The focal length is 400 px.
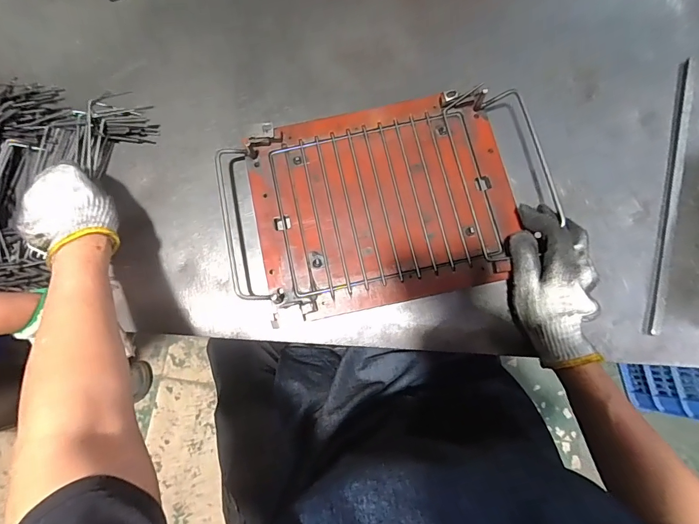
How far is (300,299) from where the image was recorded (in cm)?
45.0

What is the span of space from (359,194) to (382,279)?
10.7 cm

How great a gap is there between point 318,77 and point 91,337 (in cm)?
40.3

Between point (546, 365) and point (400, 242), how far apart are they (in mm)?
197

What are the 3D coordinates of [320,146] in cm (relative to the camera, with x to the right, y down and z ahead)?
(-3.6, -14.4, 48.6)

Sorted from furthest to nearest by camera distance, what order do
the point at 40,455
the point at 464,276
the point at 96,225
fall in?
the point at 464,276
the point at 96,225
the point at 40,455

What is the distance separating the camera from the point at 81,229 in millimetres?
364

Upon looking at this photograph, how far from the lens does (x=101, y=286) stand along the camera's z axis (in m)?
0.348

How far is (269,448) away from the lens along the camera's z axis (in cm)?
48.5

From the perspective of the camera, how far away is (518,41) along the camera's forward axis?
534mm

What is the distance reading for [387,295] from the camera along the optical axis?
451 millimetres

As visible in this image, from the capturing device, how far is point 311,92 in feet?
1.673

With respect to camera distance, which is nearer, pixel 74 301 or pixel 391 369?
pixel 74 301

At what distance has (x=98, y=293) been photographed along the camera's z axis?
1.110ft

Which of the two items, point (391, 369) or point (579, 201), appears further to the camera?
point (391, 369)

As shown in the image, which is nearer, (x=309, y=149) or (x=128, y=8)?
(x=309, y=149)

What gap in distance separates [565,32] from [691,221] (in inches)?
11.26

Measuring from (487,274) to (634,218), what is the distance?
189 millimetres

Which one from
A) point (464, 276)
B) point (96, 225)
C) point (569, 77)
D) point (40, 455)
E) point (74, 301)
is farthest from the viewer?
point (569, 77)

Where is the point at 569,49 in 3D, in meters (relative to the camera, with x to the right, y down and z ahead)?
(0.287, -0.279, 0.523)

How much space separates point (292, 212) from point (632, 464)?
412 mm

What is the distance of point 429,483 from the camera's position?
0.275 metres

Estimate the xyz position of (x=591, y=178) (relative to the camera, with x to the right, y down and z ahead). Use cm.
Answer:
(29.1, -10.2, 48.6)
